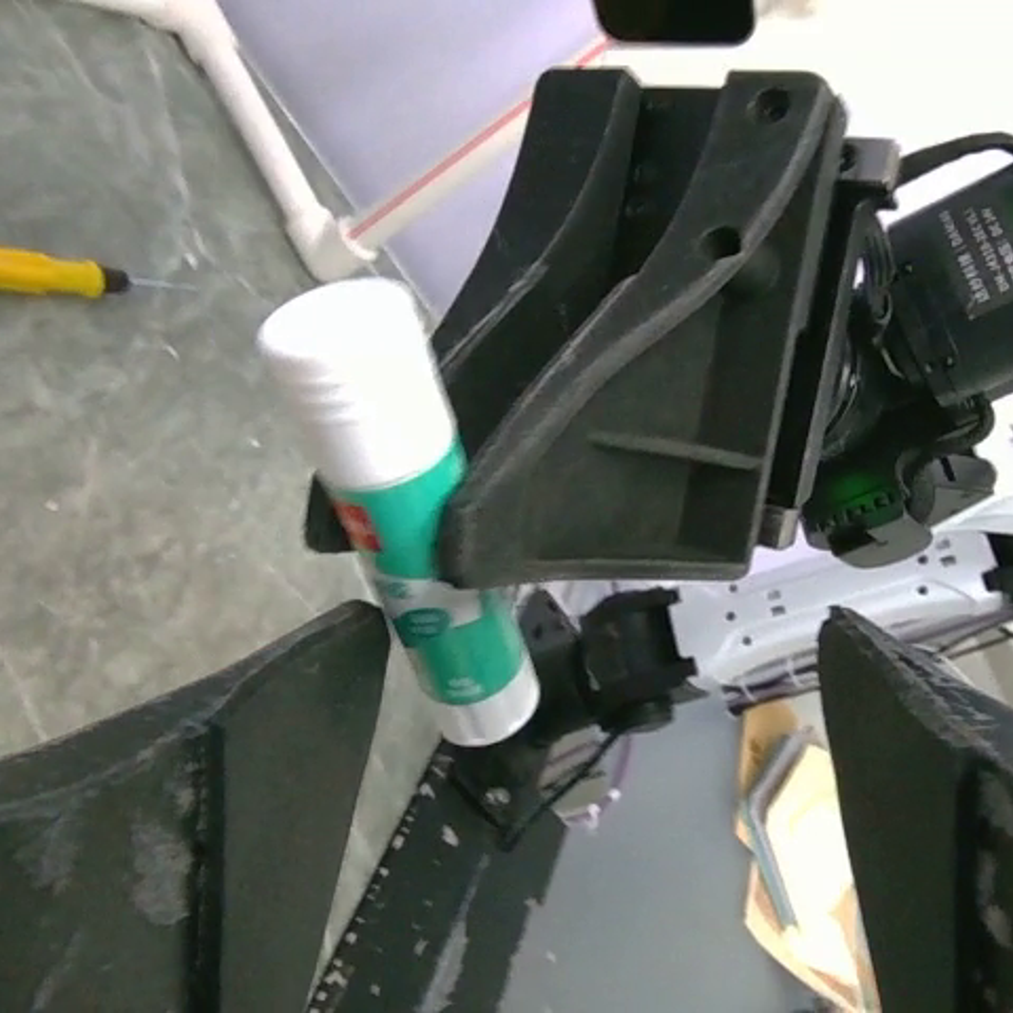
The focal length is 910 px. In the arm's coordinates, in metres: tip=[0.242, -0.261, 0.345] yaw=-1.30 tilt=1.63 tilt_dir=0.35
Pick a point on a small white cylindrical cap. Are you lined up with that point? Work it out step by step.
Small white cylindrical cap: pixel (342, 338)
Where the gripper would land if lowered vertically: (520, 653)
Offset right in the picture ≈ -0.062 m
Offset up in the picture ≈ 0.001 m
Picture right, in the arm's axes = (cos(yaw), sin(yaw)) = (cos(-1.30), sin(-1.30)) = (0.267, -0.964)
Picture up, in the arm's axes = (-sin(yaw), cos(yaw)) = (0.964, 0.267)
Move = offset right × picture right + offset up × picture up = -0.062 × (0.267, -0.964) + 0.001 × (0.964, 0.267) = (-0.016, 0.060) m
Target = tip + move = (0.242, -0.261) + (-0.016, 0.060) = (0.226, -0.201) m
Distance to move = √((-0.016)² + 0.060²) = 0.062 m
Lined up (within 0.02 m)? 0.062 ≥ 0.02, so no
